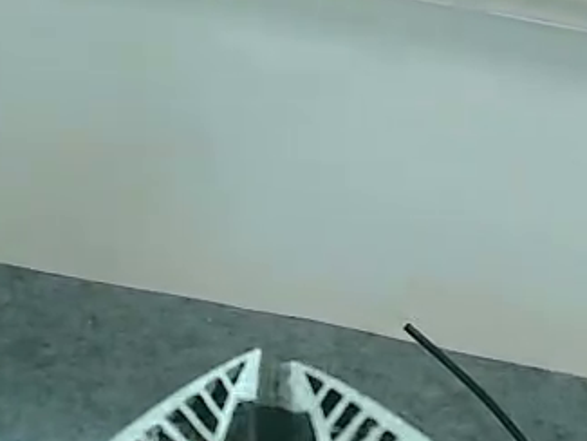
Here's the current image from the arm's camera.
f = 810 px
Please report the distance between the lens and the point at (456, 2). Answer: 12.6 inches
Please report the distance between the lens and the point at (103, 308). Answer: 20.2 inches
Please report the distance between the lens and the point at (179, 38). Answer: 15.3 inches
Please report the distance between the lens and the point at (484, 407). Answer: 18.7 inches
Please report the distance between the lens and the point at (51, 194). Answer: 19.0 inches
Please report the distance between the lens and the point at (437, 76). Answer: 14.7 inches
